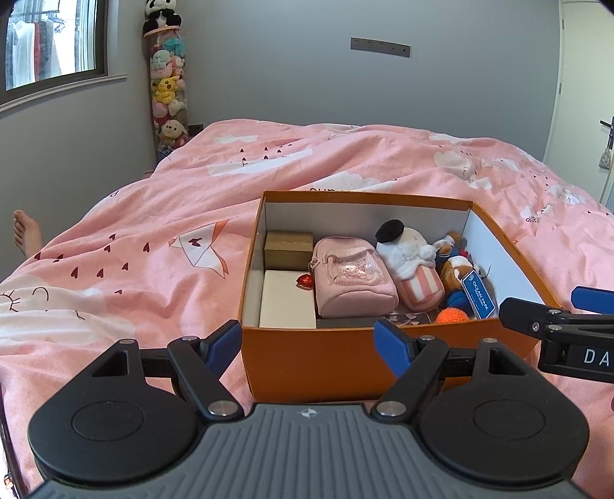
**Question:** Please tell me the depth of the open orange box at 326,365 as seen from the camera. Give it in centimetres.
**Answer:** 20.1

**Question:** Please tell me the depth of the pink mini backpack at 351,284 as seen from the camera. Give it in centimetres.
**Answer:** 30.0

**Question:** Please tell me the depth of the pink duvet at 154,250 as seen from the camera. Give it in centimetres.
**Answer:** 37.5

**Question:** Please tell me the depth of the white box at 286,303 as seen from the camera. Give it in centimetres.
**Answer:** 31.3

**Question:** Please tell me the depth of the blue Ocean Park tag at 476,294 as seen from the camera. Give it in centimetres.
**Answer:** 29.3

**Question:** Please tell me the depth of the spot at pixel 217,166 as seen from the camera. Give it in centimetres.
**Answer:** 56.4

